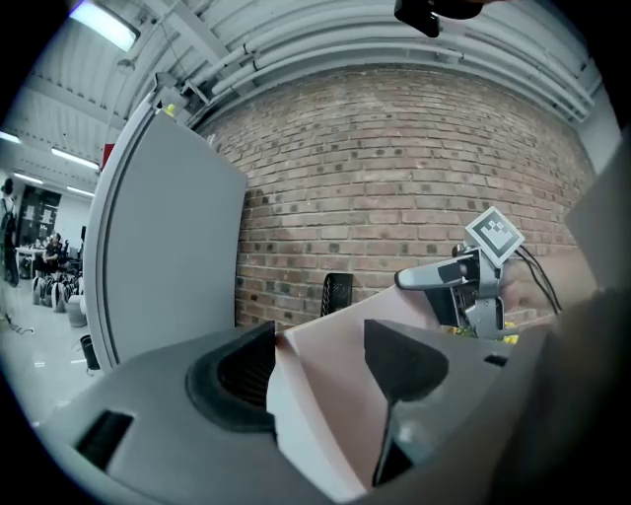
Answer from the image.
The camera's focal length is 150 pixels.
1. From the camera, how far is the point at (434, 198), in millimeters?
465 mm
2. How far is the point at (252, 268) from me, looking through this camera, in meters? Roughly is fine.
0.67 m
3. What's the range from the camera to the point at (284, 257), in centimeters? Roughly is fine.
63 cm
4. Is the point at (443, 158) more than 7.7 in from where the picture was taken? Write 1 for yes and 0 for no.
1
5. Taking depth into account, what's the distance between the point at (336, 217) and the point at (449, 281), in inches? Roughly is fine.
19 in
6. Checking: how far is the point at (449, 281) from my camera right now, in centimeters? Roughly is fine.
13 cm
